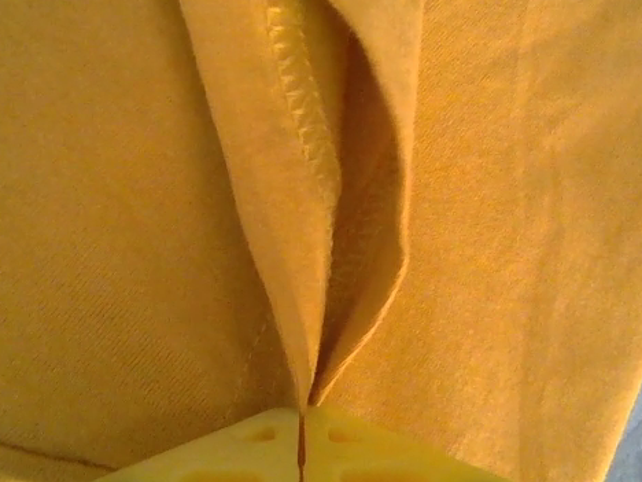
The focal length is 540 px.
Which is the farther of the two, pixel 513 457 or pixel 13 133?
pixel 513 457

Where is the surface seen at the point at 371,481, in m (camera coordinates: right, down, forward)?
(0.006, 0.030, 0.067)

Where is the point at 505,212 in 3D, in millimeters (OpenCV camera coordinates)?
(38, -6, 112)

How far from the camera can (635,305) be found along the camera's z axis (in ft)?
0.391

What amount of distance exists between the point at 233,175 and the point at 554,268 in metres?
0.071

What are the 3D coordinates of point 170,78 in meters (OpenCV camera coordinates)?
(-0.026, -0.028, 0.092)

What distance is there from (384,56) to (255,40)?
0.83 inches

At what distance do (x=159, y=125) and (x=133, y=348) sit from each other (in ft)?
0.125

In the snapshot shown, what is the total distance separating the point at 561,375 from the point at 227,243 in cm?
7.4

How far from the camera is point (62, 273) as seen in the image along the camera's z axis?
8.6 cm

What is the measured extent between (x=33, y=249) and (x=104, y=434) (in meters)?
0.032

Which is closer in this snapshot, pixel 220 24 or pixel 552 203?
pixel 220 24

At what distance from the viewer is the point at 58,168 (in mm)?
88

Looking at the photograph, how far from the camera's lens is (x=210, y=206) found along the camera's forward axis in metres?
0.092

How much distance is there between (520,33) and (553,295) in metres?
0.056

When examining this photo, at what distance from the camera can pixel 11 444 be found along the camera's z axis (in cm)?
8.1

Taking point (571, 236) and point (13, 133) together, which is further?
point (571, 236)

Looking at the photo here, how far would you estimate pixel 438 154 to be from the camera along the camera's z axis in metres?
0.108

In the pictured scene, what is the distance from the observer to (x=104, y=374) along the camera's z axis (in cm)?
8.6

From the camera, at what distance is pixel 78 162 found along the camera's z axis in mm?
89

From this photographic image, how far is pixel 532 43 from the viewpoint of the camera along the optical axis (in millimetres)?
116
